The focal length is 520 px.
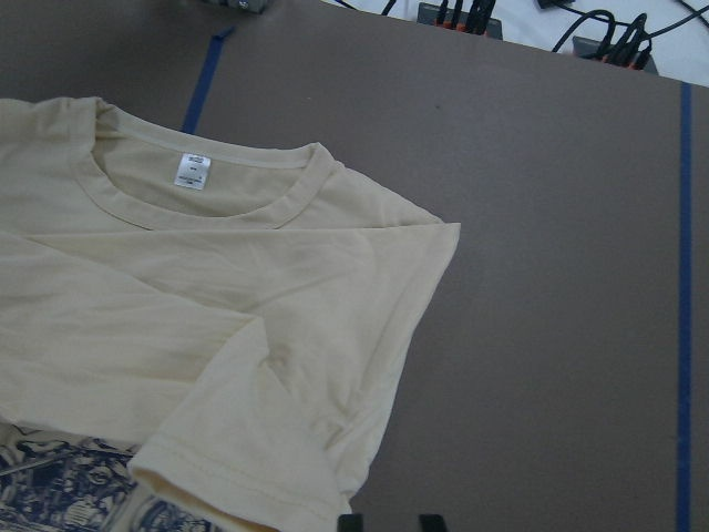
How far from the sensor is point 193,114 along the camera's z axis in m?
0.393

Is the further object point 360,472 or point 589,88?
point 589,88

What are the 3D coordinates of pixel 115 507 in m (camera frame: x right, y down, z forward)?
(-0.143, 0.142, 0.307)

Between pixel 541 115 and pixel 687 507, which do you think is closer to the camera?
pixel 687 507

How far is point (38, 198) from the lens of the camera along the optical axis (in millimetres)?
361

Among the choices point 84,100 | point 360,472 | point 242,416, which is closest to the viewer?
point 242,416

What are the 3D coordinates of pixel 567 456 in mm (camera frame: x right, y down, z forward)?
(145, 127, 350)

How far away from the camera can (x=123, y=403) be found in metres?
0.325

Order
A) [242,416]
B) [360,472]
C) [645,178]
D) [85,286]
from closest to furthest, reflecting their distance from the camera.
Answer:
1. [242,416]
2. [360,472]
3. [85,286]
4. [645,178]

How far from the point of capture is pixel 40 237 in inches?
13.93

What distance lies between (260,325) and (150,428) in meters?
0.092

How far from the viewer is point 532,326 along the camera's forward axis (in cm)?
37.4

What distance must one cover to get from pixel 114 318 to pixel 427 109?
0.282m

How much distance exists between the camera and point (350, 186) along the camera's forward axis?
0.390 metres

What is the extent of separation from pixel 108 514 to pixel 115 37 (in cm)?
34.7

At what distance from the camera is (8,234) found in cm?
34.9

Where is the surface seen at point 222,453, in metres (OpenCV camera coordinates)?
(-0.071, 0.099, 0.275)

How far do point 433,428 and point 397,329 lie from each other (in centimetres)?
7.0

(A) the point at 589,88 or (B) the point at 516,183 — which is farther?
(A) the point at 589,88

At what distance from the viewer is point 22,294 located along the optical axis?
340mm

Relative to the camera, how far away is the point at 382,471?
0.334 meters

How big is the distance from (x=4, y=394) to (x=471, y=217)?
1.107ft

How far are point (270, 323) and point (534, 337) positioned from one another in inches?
7.42
